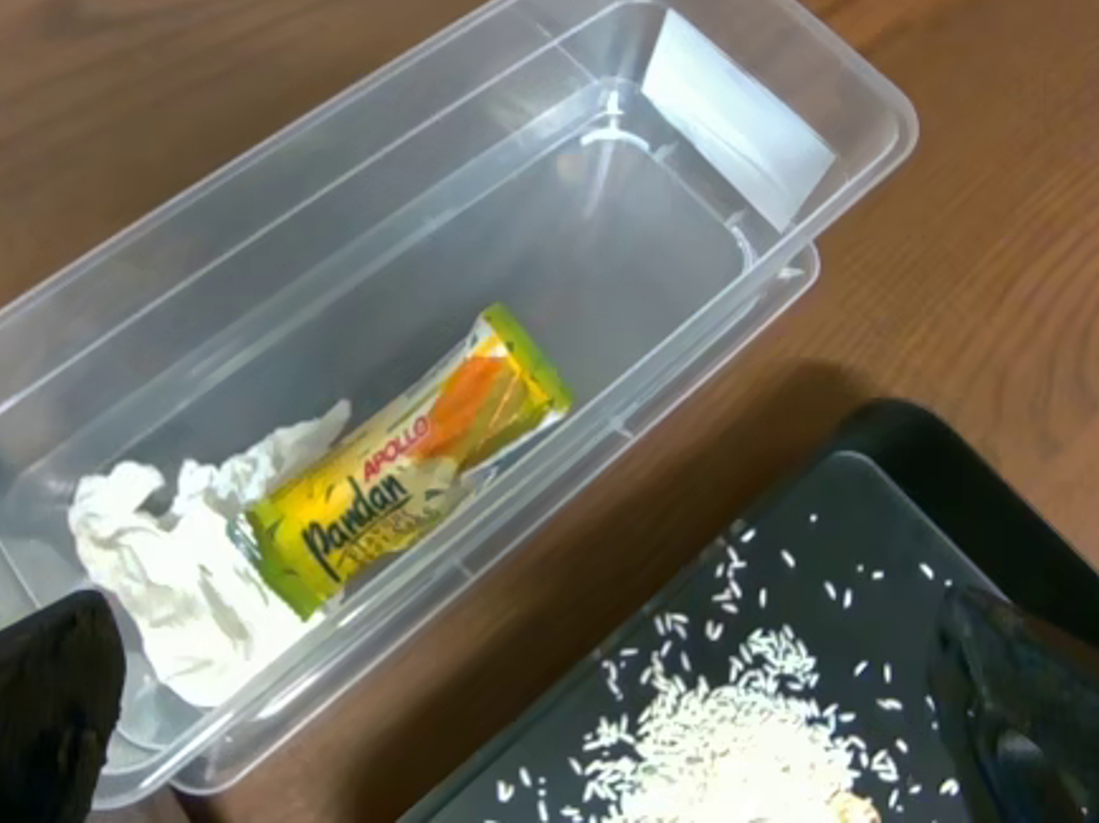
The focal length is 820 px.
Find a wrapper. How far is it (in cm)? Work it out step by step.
Location: (403, 492)
Edge pixels: (264, 583), (540, 352)
Span in pixels = √((540 − 264)² + (583 − 352)²) = 360 px
Real span ≈ 12.7 cm
Depth = focal length × real span ÷ span in pixels = 820 × 12.7 ÷ 360 = 28.9 cm
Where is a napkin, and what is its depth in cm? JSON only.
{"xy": [175, 555], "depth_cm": 27.5}
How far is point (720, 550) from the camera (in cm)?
30.5
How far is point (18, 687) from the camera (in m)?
0.077
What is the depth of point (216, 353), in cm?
32.7
